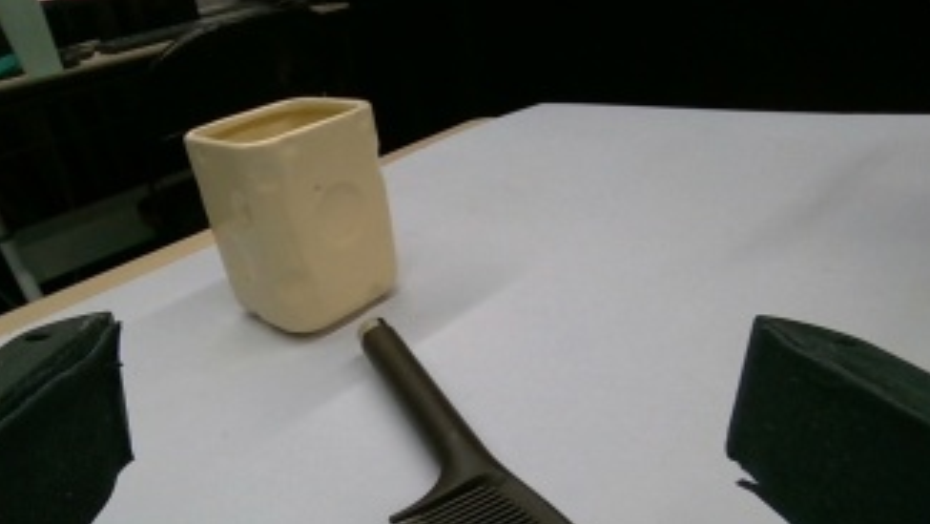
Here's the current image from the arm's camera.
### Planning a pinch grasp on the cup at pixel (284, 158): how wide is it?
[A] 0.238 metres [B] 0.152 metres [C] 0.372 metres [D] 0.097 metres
D

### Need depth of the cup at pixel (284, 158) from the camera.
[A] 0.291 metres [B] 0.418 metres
A

